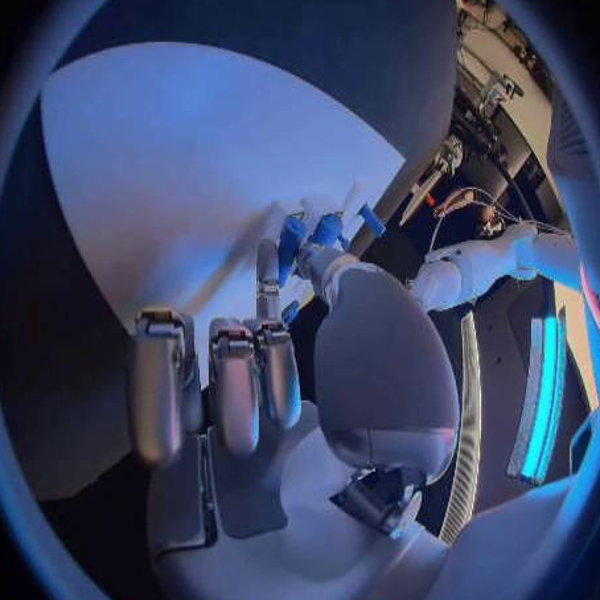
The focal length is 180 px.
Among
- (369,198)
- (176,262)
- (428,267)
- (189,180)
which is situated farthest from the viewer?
(428,267)

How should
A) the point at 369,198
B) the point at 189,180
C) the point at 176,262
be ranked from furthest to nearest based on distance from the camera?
the point at 369,198 > the point at 176,262 > the point at 189,180

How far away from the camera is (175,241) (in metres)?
0.07

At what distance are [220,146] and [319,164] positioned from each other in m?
0.08

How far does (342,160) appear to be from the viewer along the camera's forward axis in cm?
12.9

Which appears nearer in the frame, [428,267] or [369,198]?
[369,198]

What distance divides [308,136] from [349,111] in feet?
0.12

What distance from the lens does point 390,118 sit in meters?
0.12

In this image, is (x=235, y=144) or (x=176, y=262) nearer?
(x=235, y=144)

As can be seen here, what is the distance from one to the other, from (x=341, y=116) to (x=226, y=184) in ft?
0.27

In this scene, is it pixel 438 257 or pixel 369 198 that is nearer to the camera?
pixel 369 198

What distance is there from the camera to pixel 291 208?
4.64 inches

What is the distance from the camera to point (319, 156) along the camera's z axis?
10.8 cm

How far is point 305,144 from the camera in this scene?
0.302 ft

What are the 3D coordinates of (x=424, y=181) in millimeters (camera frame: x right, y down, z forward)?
(1091, -828, 1208)

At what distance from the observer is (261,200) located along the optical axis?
4.03 inches

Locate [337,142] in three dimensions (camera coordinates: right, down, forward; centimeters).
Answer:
(2.7, -9.1, 10.8)

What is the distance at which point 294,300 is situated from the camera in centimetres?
35.9

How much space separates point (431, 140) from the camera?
28.7 cm

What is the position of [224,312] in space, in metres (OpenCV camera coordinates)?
(-0.075, 0.010, 0.167)

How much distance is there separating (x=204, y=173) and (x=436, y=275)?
1.408ft

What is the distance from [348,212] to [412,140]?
168mm

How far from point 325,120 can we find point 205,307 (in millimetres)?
141
